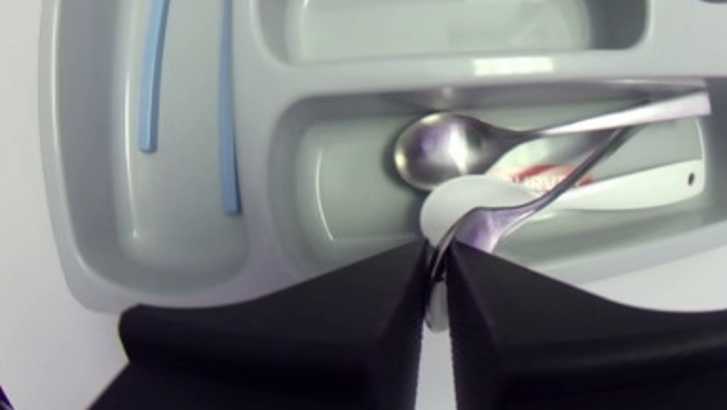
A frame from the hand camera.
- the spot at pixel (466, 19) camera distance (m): 0.142
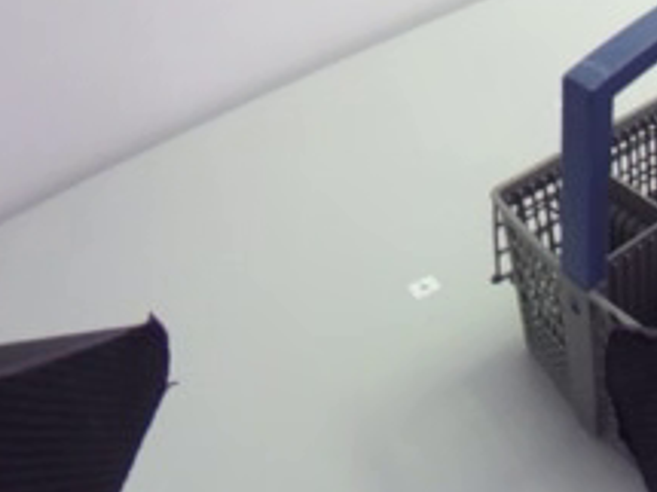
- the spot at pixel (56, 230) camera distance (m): 0.664
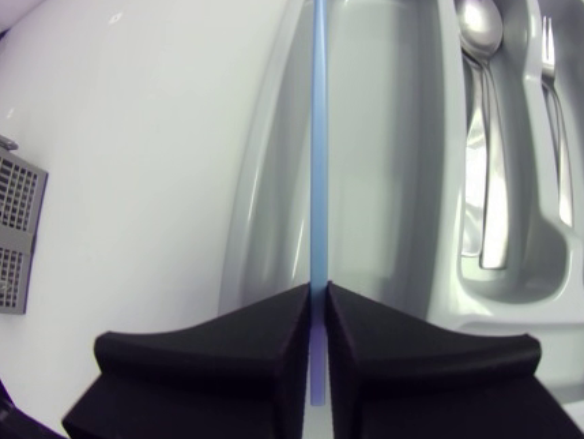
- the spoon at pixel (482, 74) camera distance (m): 0.164
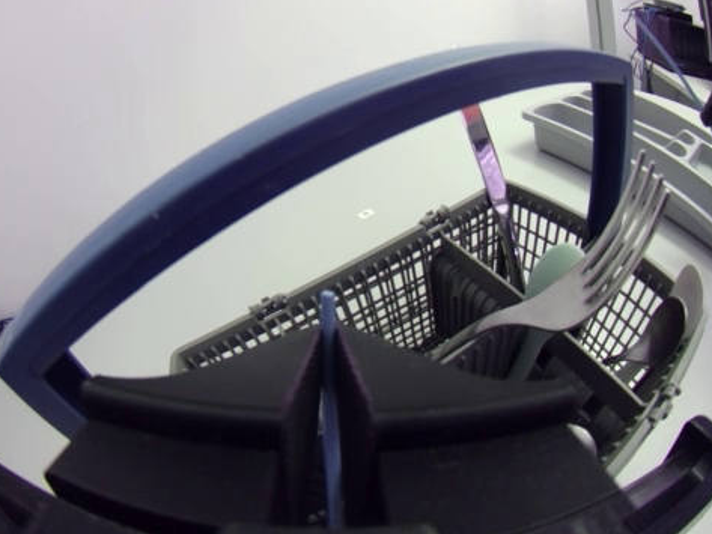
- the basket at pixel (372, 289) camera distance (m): 0.199
